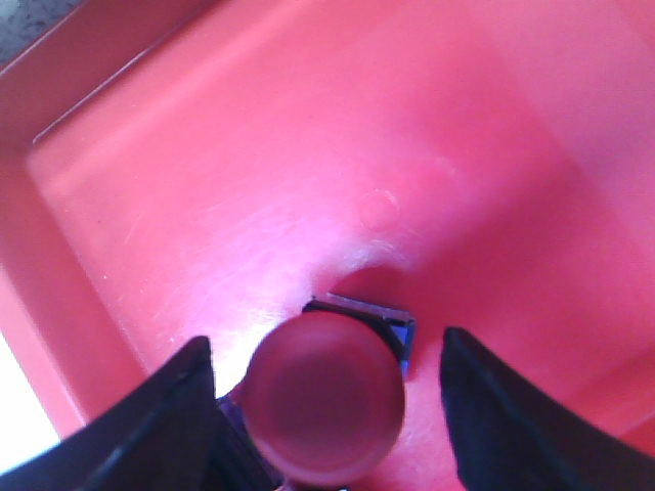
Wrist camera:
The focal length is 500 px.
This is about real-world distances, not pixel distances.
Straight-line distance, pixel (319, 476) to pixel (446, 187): 4.4 inches.
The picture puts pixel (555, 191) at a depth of 7.0 inches.
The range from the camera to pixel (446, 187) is 7.3 inches.
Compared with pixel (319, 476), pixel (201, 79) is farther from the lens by 3.6 inches.
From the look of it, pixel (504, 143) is 7.2 inches from the camera.
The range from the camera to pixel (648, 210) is 6.8 inches.
